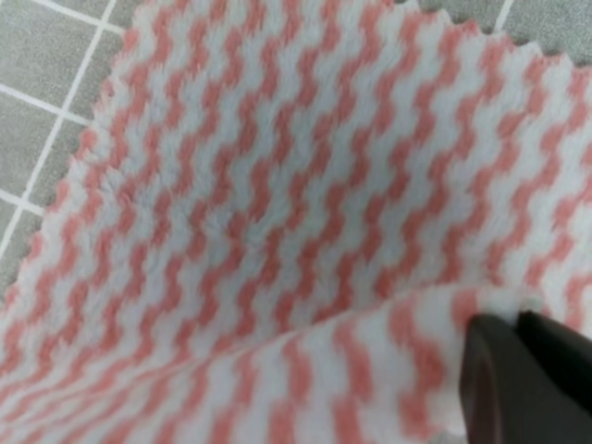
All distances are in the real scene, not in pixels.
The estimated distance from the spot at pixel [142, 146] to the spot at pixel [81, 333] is 7.4 cm.
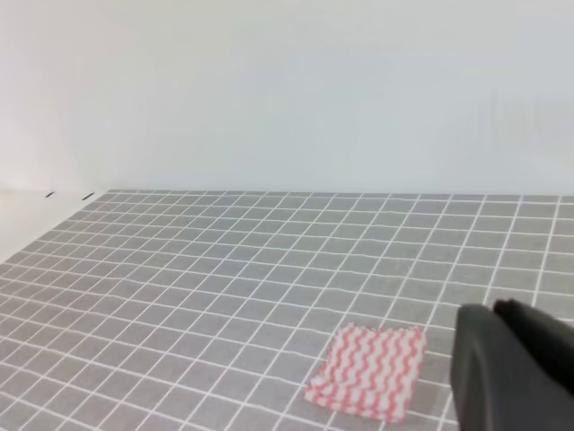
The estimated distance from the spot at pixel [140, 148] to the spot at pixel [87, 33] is 23.1 cm.
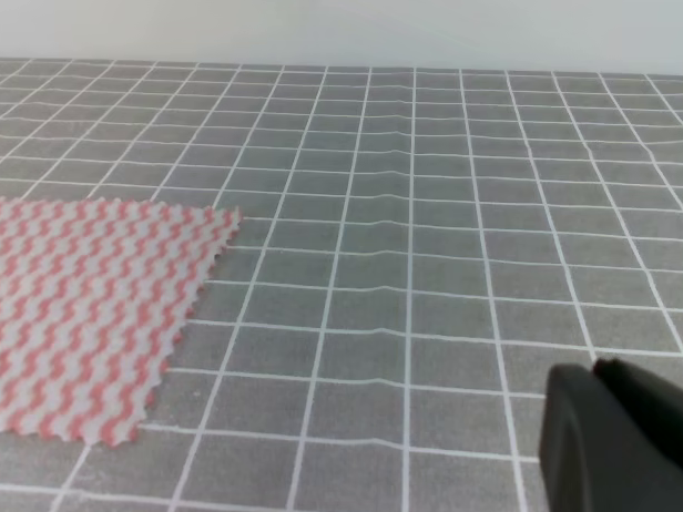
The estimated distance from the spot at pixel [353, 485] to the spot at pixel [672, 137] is 46.4 cm.
